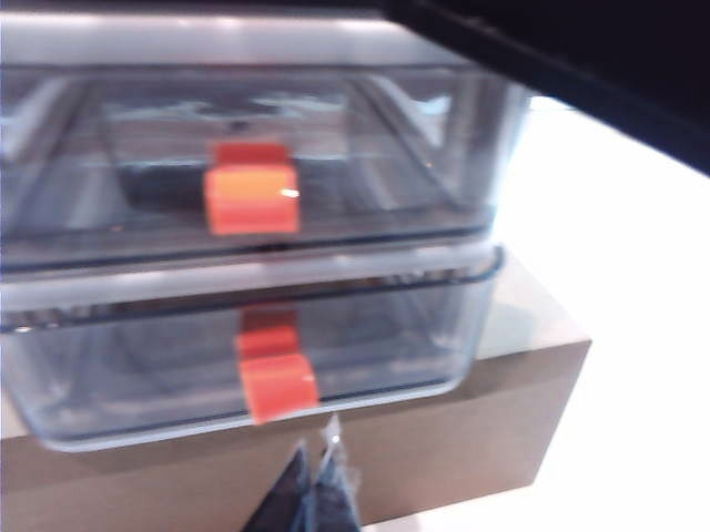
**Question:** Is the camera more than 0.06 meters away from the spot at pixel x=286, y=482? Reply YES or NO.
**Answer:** YES

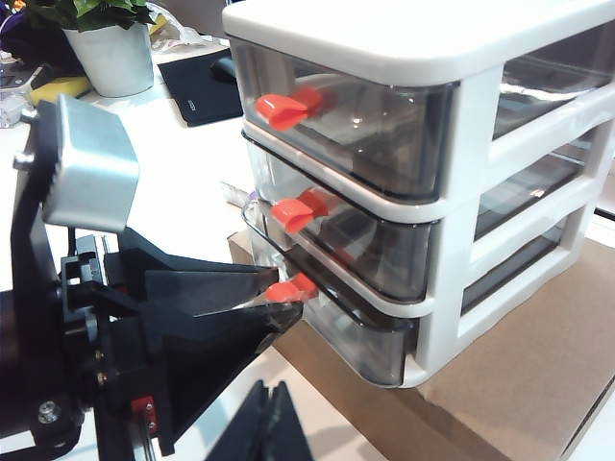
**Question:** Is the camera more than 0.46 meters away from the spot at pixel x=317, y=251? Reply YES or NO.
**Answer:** NO

